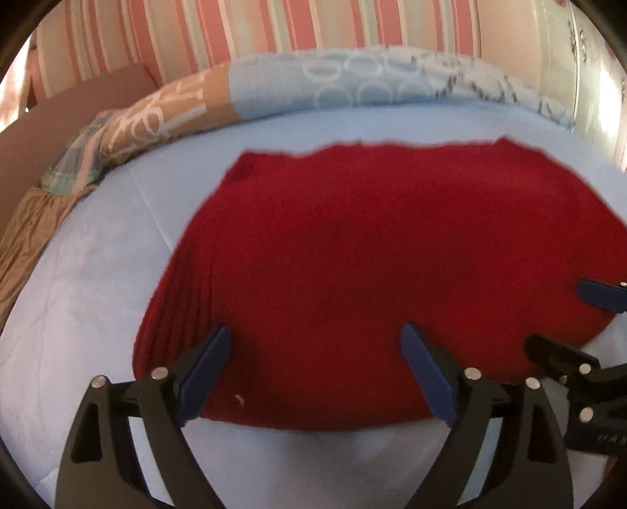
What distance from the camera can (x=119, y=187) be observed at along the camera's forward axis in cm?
42.0

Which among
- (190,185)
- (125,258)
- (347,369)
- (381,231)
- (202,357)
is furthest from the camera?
(190,185)

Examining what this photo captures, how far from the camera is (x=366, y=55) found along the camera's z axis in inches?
17.15

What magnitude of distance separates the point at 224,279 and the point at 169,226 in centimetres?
17.5

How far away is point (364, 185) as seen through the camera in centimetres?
15.3

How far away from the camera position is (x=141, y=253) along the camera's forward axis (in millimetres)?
217

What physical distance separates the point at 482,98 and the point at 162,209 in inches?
30.31

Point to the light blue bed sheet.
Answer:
[98, 255]

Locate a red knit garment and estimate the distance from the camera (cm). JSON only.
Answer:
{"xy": [372, 243], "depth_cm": 12.7}

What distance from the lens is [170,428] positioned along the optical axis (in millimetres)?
43

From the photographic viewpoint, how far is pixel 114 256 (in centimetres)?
22.6

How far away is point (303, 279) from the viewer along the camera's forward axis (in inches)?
4.80

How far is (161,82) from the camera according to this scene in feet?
3.542

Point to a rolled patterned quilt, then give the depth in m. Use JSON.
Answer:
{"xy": [352, 82], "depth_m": 0.447}

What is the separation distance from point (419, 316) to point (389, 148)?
0.601 feet

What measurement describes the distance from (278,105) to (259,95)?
5.5 centimetres

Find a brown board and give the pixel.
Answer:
(78, 105)

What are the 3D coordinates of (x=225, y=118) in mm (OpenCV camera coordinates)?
(-224, -353, 512)

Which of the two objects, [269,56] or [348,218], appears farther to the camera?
[269,56]

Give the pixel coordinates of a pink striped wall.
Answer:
[274, 27]

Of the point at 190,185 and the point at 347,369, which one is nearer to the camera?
the point at 347,369

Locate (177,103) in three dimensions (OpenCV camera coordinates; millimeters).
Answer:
(-368, -416, 478)
